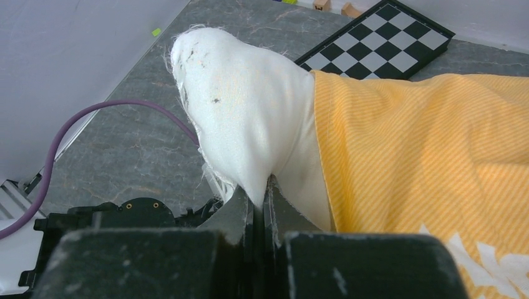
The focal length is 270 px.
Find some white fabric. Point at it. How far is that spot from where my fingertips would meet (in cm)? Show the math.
Where the fingertips would meet: pixel (260, 180), depth ≈ 15.0 cm
White fabric: pixel (247, 90), depth ≈ 13.5 cm
Ahead = object depth - fingertip depth = 13.5 - 15.0 = -1.5 cm
Right of the fingertips ≈ -0.6 cm
Down from the fingertips ≈ -4.7 cm
Straight-line distance = √(ahead² + right² + down²) = √((-1.5)² + (-0.6)² + (-4.7)²) = 5.0 cm
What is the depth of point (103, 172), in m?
0.574
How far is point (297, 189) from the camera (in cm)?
14.5
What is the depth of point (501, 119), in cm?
15.1
